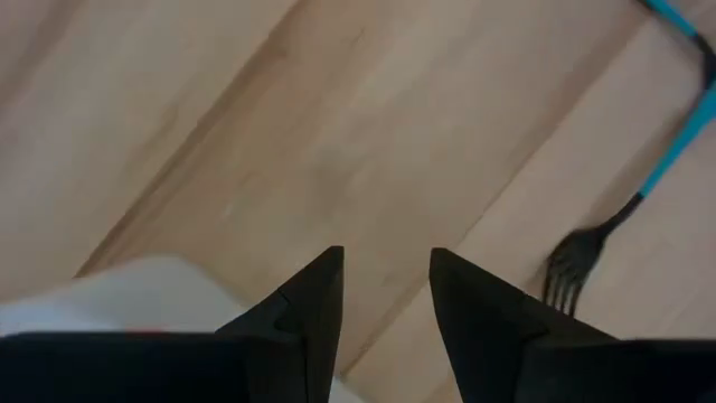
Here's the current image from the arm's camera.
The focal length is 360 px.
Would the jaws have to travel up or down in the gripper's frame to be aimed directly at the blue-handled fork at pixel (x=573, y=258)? In the end effector's frame, the vertical direction toward the blue-handled fork at pixel (x=573, y=258) is down.
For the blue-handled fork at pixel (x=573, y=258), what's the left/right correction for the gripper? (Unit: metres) 0.108 m right, roughly.
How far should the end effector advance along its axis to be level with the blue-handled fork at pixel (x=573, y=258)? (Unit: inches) The blue-handled fork at pixel (x=573, y=258) is 3.2 in ahead.
